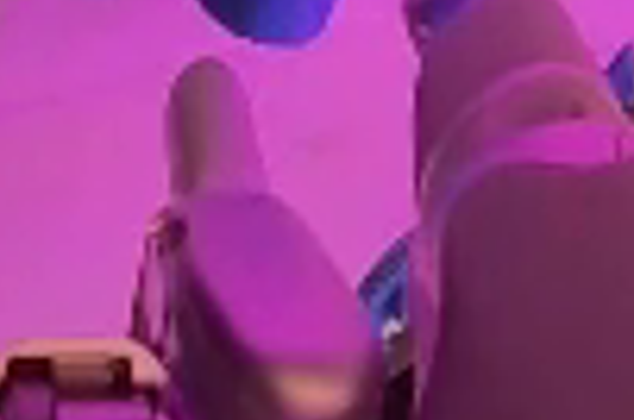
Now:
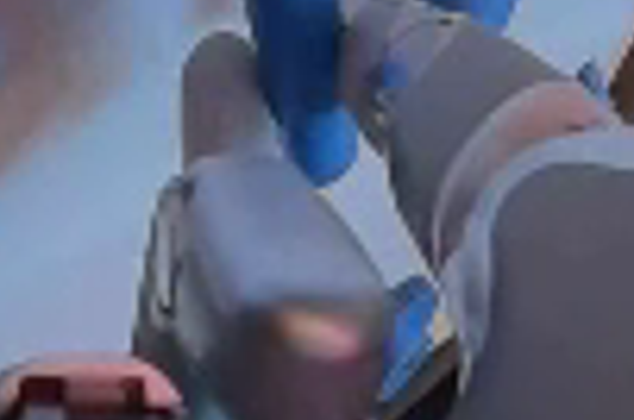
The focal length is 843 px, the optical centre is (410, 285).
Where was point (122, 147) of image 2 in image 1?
out of view
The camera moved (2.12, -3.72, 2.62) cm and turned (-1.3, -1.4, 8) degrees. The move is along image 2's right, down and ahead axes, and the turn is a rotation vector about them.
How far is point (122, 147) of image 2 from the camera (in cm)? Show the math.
Match in image 1: out of view, so can't triangulate
Depth by eye ≈ 16.5 cm
